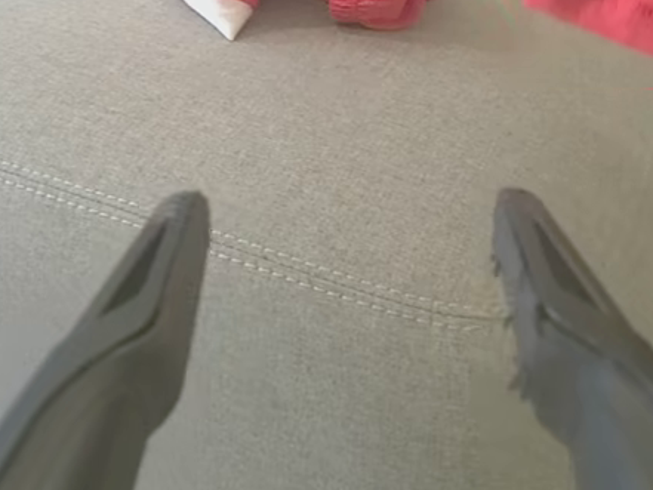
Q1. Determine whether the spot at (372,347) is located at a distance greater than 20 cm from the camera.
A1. Yep

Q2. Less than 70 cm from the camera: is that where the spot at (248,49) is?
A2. Yep

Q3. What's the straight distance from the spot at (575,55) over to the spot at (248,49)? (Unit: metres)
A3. Around 0.197 m

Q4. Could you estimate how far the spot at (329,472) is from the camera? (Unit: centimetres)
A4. Around 34.8 cm

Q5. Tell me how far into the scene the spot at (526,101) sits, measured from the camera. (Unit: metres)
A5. Around 0.381 m

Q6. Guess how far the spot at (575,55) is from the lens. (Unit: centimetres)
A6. Around 42.3 cm

